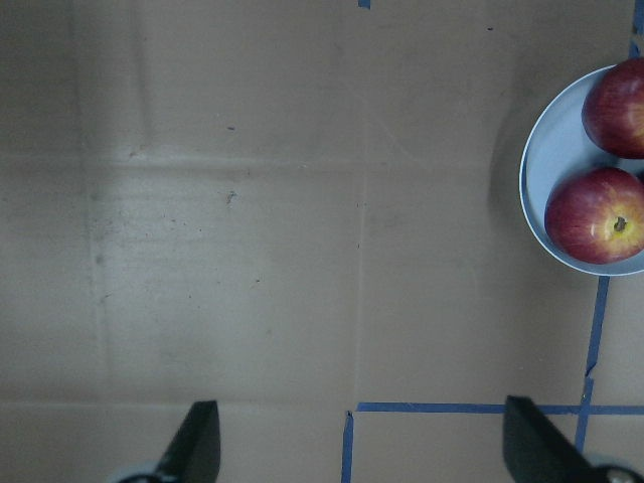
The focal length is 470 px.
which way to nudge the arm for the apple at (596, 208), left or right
Right
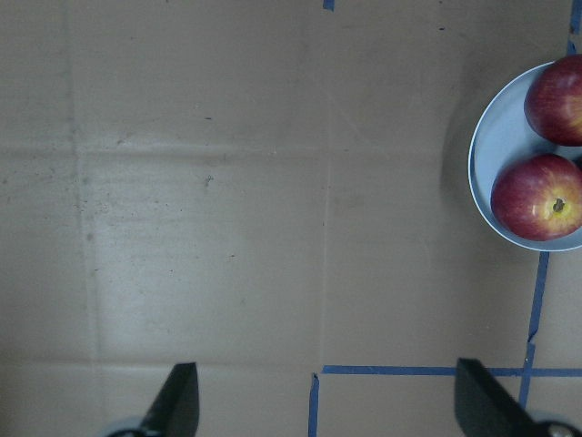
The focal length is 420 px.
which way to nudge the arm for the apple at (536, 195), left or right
Right
